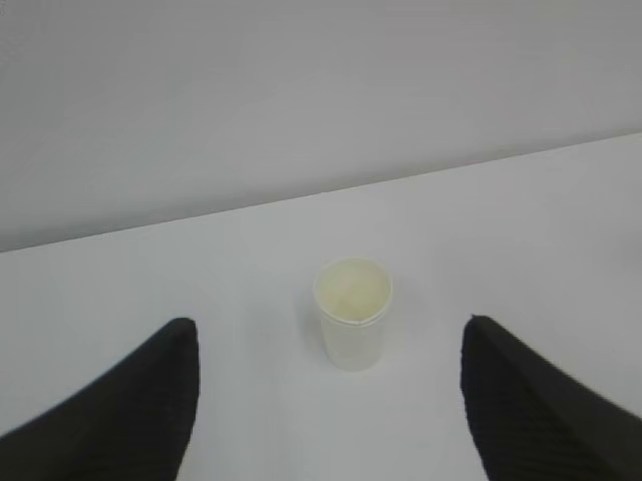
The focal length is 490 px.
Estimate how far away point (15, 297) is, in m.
0.55
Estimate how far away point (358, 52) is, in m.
0.56
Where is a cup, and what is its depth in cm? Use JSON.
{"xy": [353, 288], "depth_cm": 46.3}
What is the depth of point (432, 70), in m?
0.60
